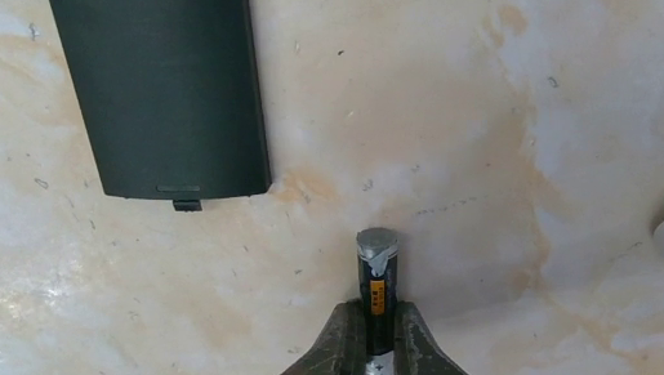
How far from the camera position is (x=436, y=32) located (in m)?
0.116

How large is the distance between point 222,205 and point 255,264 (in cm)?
1.8

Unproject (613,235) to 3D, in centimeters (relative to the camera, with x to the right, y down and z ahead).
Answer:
(7.0, 1.2, 13.1)

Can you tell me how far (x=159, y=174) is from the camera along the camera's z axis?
0.424ft

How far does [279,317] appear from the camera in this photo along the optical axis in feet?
0.498

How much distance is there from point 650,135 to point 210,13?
0.321ft

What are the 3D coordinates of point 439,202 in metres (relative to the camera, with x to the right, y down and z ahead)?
(0.026, 0.004, 0.132)

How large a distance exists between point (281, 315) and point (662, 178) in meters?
0.102

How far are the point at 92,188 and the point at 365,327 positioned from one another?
7.3 cm

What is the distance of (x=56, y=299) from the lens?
15.6cm

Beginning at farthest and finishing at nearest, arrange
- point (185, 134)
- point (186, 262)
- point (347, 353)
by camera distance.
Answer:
point (186, 262) → point (185, 134) → point (347, 353)

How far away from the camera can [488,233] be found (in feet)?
0.441

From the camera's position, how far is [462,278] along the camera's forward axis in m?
0.141

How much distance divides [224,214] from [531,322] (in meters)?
0.085

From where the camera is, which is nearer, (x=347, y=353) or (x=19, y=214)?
(x=347, y=353)

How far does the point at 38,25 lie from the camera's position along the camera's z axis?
12.5 centimetres

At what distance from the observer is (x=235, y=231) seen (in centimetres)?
14.2

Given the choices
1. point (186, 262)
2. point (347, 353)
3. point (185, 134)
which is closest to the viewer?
point (347, 353)

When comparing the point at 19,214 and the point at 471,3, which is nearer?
the point at 471,3

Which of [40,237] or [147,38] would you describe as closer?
[147,38]

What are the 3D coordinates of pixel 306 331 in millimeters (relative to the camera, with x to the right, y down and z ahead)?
(-7, 40, 153)

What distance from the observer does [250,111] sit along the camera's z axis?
0.125 metres

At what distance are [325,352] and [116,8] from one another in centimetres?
7.8
